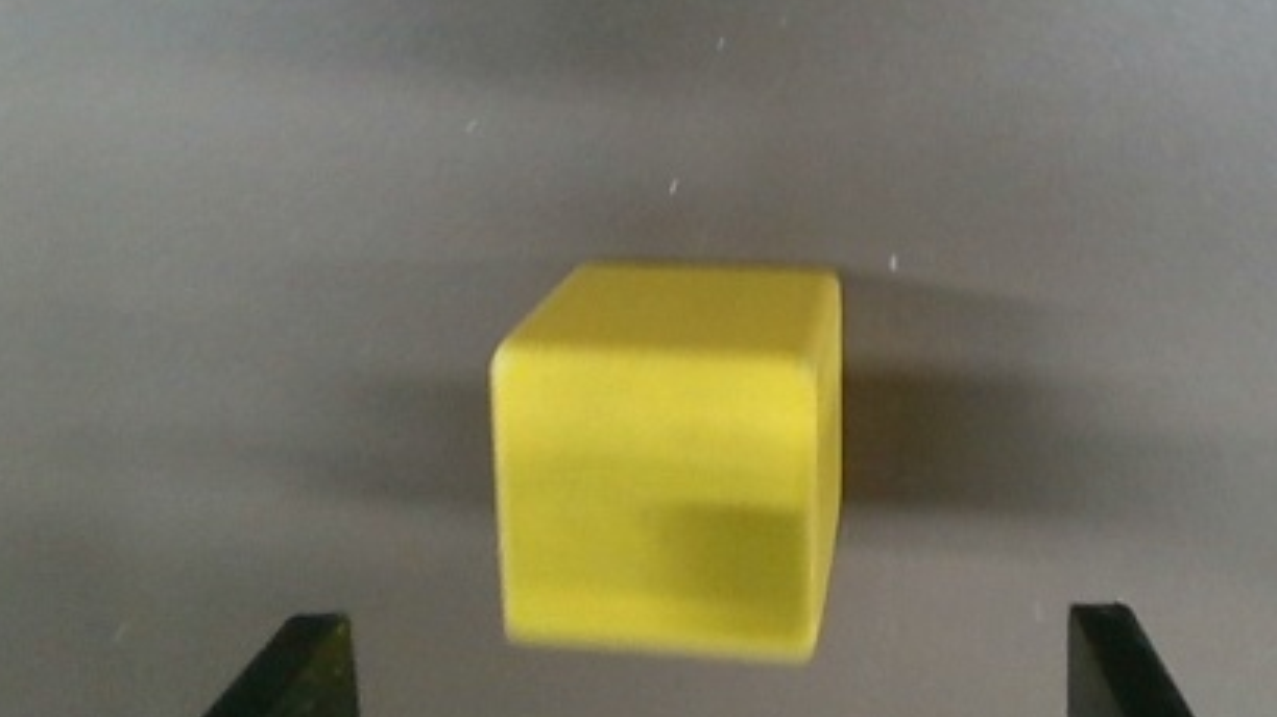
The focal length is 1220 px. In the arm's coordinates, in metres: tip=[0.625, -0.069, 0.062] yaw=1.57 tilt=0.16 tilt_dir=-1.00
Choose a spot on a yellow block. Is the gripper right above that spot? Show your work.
Yellow block: pixel (665, 392)
Spot straight below the gripper: (740, 553)
Error right in the picture ≈ -0.011 m
Error up in the picture ≈ 0.025 m
Picture right, in the arm's axes = (cos(yaw), sin(yaw)) = (cos(1.57), sin(1.57)) = (0.001, 1.000)
Picture up, in the arm's axes = (-sin(yaw), cos(yaw)) = (-1.000, 0.001)
Move = error right × picture right + error up × picture up = -0.011 × (0.001, 1.000) + 0.025 × (-1.000, 0.001) = (-0.025, -0.011) m
New position = tip + move = (0.625, -0.069) + (-0.025, -0.011) = (0.600, -0.080) m
Length of the move = √((-0.025)² + (-0.011)²) = 0.027 m
Lined up (within 0.02 m)? 0.027 ≥ 0.02, so no
